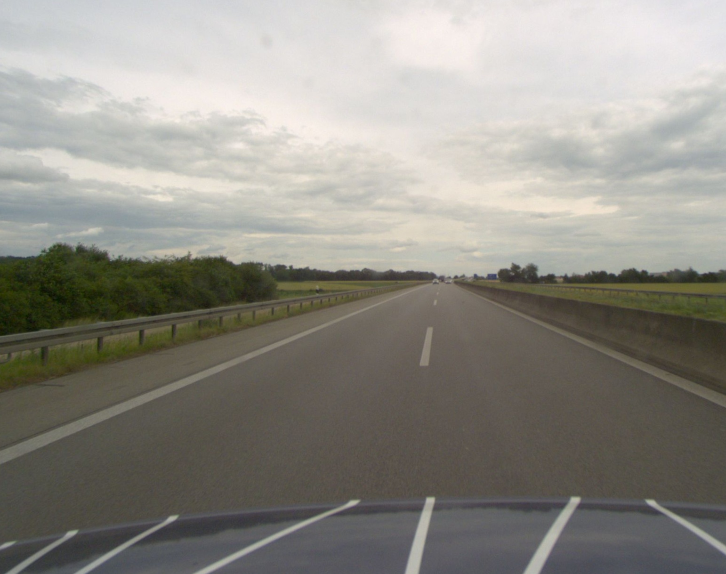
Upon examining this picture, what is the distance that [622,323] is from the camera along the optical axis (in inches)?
326

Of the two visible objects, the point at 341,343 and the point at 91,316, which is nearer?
the point at 341,343

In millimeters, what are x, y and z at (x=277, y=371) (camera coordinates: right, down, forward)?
(-1510, 1590, 8442)

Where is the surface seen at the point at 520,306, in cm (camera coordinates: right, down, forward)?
(749, 90, 1926)

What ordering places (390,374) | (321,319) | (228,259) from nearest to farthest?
1. (390,374)
2. (321,319)
3. (228,259)

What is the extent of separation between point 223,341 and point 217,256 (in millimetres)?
57419

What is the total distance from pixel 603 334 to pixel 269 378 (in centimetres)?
723

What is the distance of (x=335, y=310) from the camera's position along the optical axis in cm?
2402

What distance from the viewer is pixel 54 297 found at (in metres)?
34.2

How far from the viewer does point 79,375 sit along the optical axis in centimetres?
885

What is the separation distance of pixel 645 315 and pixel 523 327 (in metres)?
4.97

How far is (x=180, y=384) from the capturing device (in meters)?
7.82

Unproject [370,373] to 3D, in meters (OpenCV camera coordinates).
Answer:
(0.20, 1.53, 7.70)

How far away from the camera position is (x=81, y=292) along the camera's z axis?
36.1 m

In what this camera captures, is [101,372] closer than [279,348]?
Yes

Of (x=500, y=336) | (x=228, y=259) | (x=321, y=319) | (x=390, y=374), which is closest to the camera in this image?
(x=390, y=374)

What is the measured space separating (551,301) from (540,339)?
4.27 metres

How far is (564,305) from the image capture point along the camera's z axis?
1255cm

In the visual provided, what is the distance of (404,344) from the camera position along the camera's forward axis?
1080 cm

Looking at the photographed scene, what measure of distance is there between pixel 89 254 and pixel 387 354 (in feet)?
233

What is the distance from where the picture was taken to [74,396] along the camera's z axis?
24.3 ft

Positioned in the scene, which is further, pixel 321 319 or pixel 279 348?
pixel 321 319

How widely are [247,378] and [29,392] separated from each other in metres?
3.24
